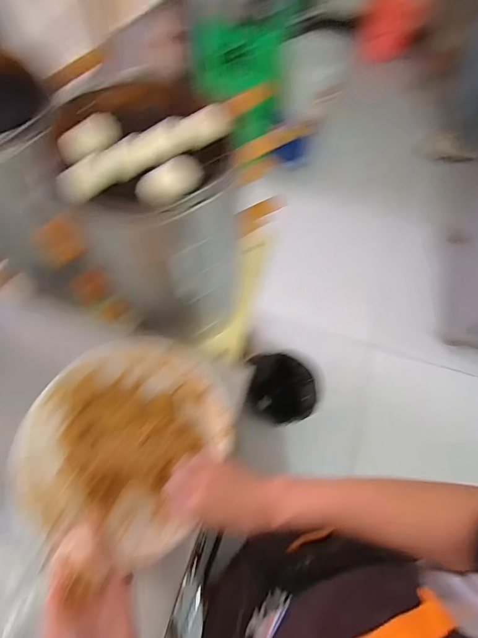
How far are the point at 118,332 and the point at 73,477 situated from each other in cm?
29.4

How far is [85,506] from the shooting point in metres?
0.477

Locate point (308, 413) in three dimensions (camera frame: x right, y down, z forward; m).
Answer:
(0.230, 0.315, 1.185)

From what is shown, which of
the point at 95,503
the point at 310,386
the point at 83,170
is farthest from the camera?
the point at 310,386

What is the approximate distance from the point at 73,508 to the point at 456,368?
1.716 m

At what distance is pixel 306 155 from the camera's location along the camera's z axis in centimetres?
177.6

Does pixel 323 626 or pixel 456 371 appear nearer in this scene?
pixel 323 626

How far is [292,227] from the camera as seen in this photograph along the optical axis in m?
1.759

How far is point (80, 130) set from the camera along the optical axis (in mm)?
453

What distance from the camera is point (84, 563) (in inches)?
12.47

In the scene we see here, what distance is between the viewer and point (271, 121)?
1.600 m

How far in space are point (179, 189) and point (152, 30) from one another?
1.331 m

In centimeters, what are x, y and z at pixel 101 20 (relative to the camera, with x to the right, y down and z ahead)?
(-35.9, -78.2, 93.1)

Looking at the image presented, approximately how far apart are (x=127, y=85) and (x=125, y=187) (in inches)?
5.54

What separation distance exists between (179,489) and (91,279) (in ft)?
1.156

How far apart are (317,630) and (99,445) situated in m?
0.334

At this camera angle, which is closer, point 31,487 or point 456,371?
point 31,487

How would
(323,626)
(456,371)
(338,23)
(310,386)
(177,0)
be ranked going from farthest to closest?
(338,23), (456,371), (177,0), (310,386), (323,626)

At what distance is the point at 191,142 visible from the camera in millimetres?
463

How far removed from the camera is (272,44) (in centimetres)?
143.8

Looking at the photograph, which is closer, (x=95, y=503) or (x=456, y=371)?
(x=95, y=503)

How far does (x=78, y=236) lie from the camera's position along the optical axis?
0.483 meters

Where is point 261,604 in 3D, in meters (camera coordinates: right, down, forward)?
(0.027, 0.341, 0.425)
